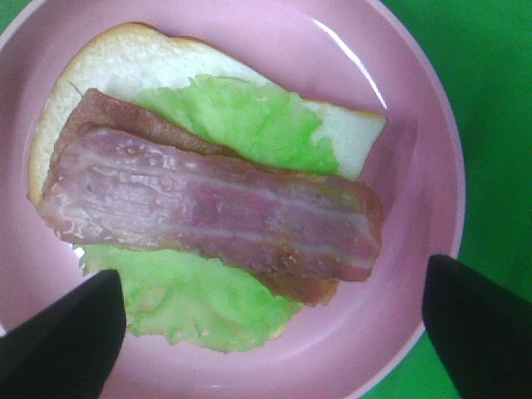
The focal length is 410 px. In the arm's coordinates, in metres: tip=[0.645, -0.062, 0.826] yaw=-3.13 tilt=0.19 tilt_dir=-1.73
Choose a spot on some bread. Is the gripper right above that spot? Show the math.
Bread: pixel (131, 58)
Going straight down, the gripper lands at: (259, 237)
Error right in the picture ≈ -0.052 m
Error up in the picture ≈ 0.073 m
Picture right, in the arm's axes = (cos(yaw), sin(yaw)) = (cos(-3.13), sin(-3.13)) = (-1.000, -0.012)
Picture up, in the arm's axes = (-sin(yaw), cos(yaw)) = (0.012, -1.000)
Move = error right × picture right + error up × picture up = -0.052 × (-1.000, -0.012) + 0.073 × (0.012, -1.000) = (0.053, -0.072) m
Goal = tip + move = (0.645, -0.062) + (0.053, -0.072) = (0.698, -0.134) m
Distance to move = √(0.053² + (-0.072)²) = 0.089 m
Lined up (within 0.02 m)? 0.089 ≥ 0.02, so no
